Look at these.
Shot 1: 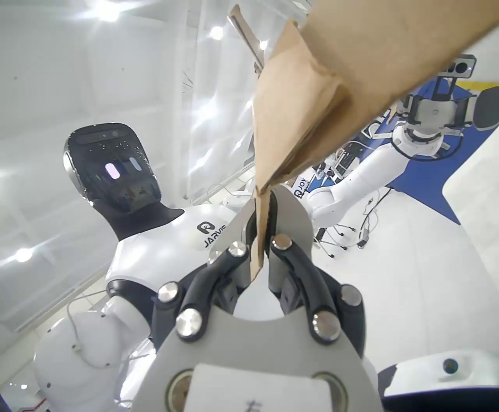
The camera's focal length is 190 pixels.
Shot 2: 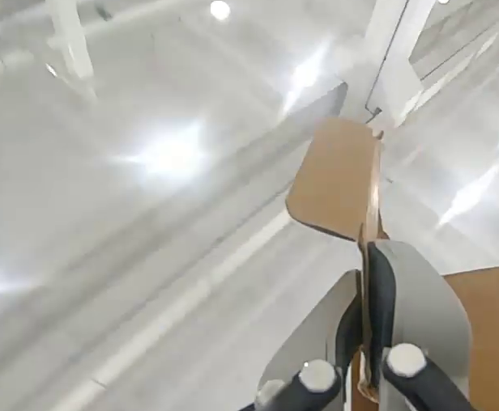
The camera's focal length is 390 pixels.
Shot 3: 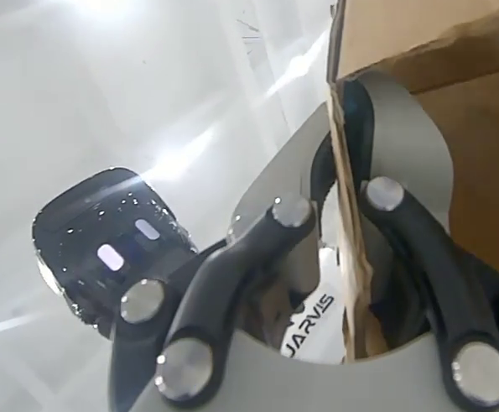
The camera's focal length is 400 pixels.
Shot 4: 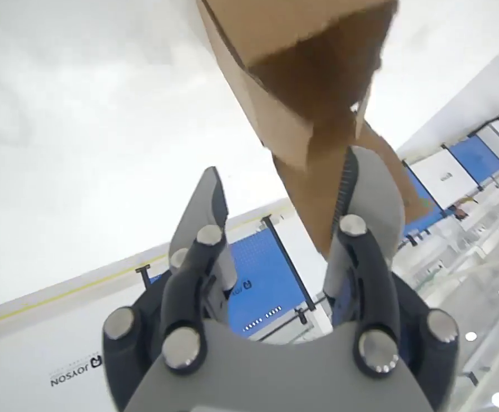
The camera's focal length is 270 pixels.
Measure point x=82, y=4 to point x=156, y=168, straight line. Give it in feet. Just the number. 0.6
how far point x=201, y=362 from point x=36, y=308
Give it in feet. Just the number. 10.9
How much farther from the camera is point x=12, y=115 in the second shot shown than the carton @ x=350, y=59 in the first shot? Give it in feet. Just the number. 13.5
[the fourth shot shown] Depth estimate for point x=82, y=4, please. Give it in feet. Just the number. 0.4
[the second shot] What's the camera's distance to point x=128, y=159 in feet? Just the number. 14.2
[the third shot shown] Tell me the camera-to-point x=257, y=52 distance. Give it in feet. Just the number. 14.8
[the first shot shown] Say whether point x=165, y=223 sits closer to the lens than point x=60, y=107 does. yes
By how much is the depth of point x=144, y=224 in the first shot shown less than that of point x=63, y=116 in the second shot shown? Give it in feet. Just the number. 12.9
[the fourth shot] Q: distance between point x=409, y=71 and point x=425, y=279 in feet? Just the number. 18.4
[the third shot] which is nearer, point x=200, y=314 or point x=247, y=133 point x=200, y=314
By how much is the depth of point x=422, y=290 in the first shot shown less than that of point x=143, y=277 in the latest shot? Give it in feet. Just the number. 5.8
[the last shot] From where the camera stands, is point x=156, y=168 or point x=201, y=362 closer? point x=201, y=362
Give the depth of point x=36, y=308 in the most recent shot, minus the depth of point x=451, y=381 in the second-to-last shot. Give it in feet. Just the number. 8.4
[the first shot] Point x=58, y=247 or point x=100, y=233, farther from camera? point x=100, y=233
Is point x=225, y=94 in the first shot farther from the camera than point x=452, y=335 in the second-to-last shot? yes
